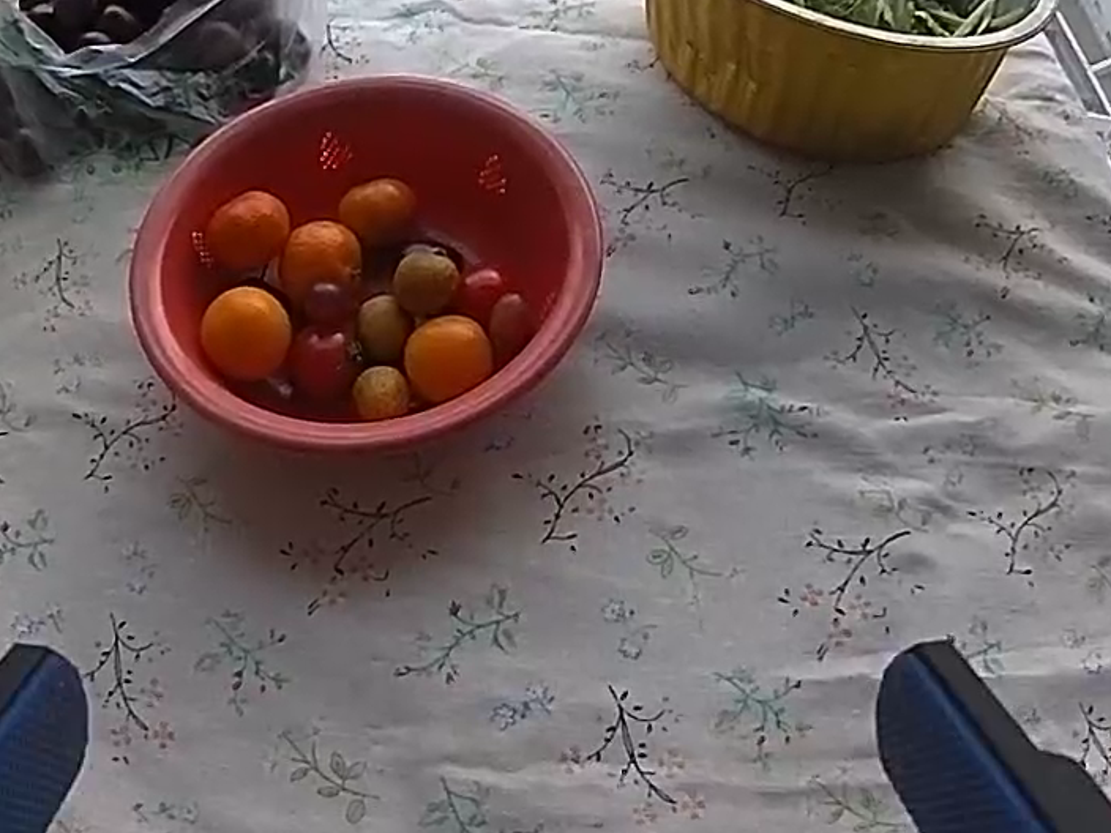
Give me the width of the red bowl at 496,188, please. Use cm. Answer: Roughly 19.7 centimeters.
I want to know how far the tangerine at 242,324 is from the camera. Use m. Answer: I'd say 0.387 meters.
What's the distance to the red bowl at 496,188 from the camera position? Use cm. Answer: About 44.6 centimeters from the camera.
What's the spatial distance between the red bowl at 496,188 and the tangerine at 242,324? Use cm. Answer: Estimated: 13.7 centimeters.
